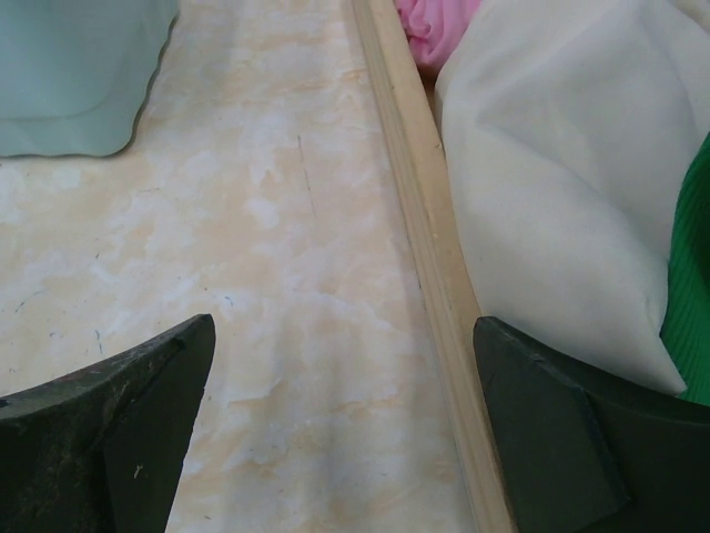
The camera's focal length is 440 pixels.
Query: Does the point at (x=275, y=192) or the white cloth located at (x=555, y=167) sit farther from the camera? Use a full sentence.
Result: In terms of distance to the camera, between the point at (x=275, y=192) and the white cloth located at (x=555, y=167) the larger belongs to the point at (x=275, y=192).
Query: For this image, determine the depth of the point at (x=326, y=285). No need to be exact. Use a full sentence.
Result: The camera is separated from the point at (x=326, y=285) by 229 mm.
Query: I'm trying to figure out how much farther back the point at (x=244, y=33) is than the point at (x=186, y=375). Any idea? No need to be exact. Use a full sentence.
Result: Measured from the camera, the point at (x=244, y=33) sits behind the point at (x=186, y=375) by 210 mm.
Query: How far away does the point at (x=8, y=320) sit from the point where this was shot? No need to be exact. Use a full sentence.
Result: The point at (x=8, y=320) sits 223 mm from the camera.
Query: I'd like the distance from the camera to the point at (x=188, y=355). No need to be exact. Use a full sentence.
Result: The camera's distance to the point at (x=188, y=355) comes out to 127 mm.
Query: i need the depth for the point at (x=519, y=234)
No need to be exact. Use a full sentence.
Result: The scene depth at the point at (x=519, y=234) is 135 mm.
